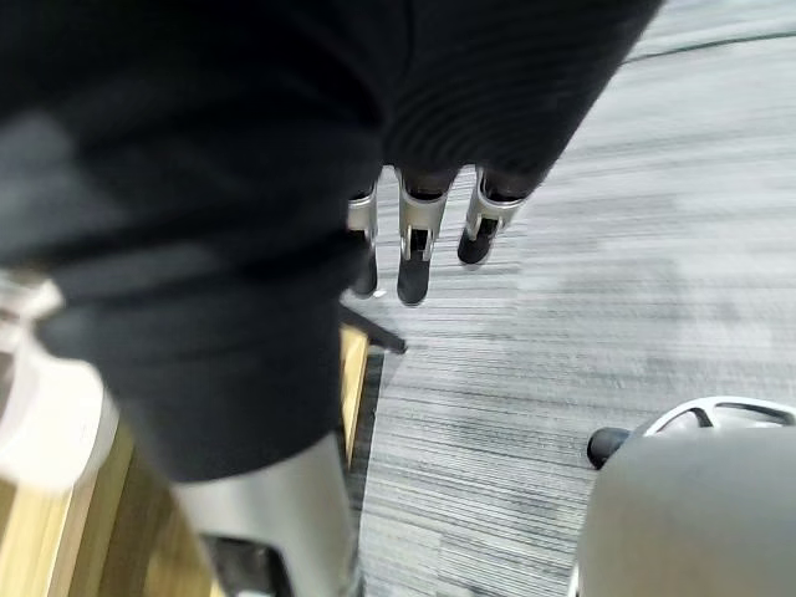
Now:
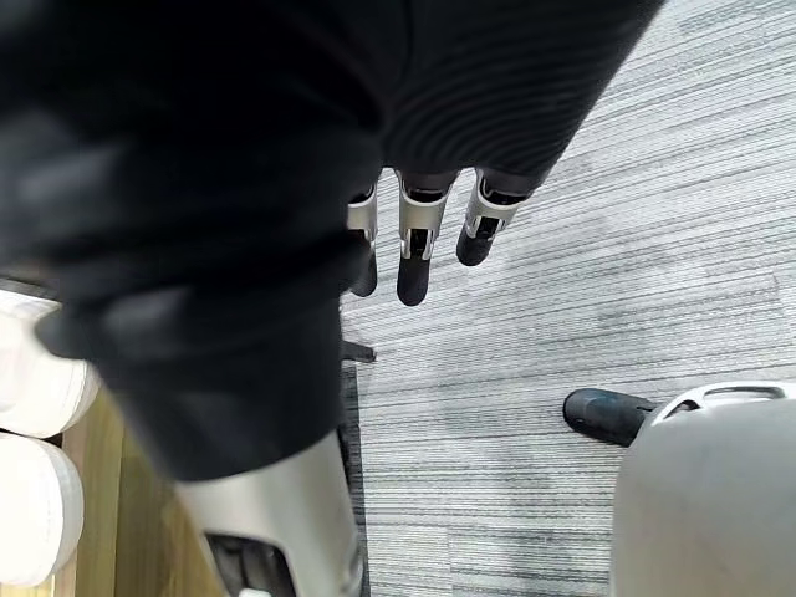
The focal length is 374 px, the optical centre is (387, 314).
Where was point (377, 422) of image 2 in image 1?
[393, 414]
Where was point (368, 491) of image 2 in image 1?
[371, 480]
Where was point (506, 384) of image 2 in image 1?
[533, 406]
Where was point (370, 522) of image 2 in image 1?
[366, 511]
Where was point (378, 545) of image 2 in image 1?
[371, 535]
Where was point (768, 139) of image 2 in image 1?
out of view
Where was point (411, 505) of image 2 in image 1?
[410, 503]
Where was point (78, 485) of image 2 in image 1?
hidden
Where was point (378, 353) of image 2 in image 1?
[409, 347]
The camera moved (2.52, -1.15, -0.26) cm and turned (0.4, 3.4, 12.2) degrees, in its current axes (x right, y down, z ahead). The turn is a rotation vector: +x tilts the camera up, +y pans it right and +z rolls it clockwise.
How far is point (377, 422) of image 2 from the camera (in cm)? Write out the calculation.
In image 1: (393, 414)
Lens distortion: small
With the camera's turn undone = (393, 414) rotated by (-0.4, -3.4, -12.2) degrees = (392, 416)
Disparity in x = 392 - 377 = 15 px
Pixels from centre = 392 - 387 = 5 px
Depth = (focal length · move right - pixels from centre · move ahead) / disparity = (374 · 2.52 - 5 · (-0.26)) / 15 = (942.48 - (-1.3)) / 15 = 943.78 / 15 = 62.9 cm
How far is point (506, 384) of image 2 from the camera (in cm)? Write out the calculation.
In image 1: (533, 406)
Lens distortion: small
With the camera's turn undone = (533, 406) rotated by (-0.4, -3.4, -12.2) degrees = (524, 377)
Disparity in x = 524 - 506 = 18 px
Pixels from centre = 524 - 387 = 137 px
Depth = (focal length · move right - pixels from centre · move ahead) / disparity = (374 · 2.52 - 137 · (-0.26)) / 18 = (942.48 - (-35.62)) / 18 = 978.1 / 18 = 54.3 cm
